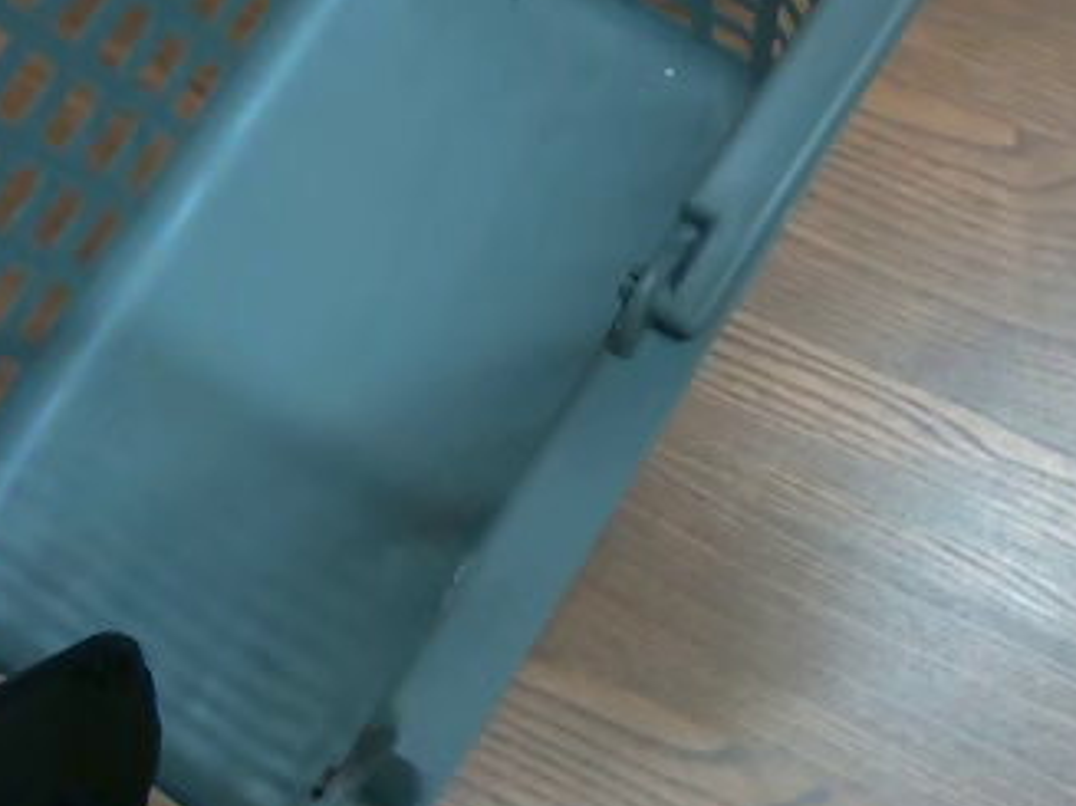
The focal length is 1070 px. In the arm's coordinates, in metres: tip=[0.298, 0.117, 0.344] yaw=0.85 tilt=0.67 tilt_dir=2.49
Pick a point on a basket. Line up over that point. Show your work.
Basket: at (255, 70)
Going straight down, the gripper lands at: (737, 580)
Offset right in the picture ≈ -0.212 m
Offset up in the picture ≈ 0.214 m
Picture right, in the arm's axes = (cos(yaw), sin(yaw)) = (cos(0.85), sin(0.85)) = (0.660, 0.751)
Picture up, in the arm's axes = (-sin(yaw), cos(yaw)) = (-0.751, 0.660)
Move = offset right × picture right + offset up × picture up = -0.212 × (0.660, 0.751) + 0.214 × (-0.751, 0.660) = (-0.301, -0.018) m
Goal = tip + move = (0.298, 0.117) + (-0.301, -0.018) = (-0.003, 0.099) m
Length of the move = √((-0.301)² + (-0.018)²) = 0.302 m
Lined up already (within 0.02 m)? 0.302 ≥ 0.02, so no
